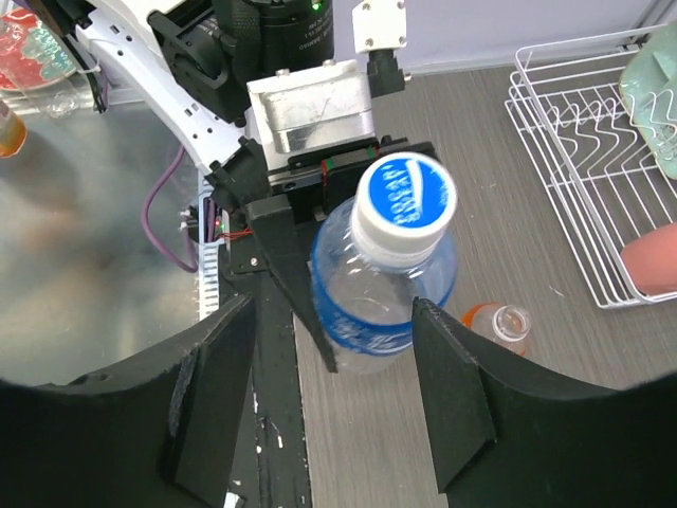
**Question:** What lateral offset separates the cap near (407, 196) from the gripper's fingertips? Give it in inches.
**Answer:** right 0.9

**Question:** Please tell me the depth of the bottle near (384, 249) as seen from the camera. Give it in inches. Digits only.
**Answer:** 4.9

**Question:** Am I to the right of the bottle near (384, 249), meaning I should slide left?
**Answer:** Nope.

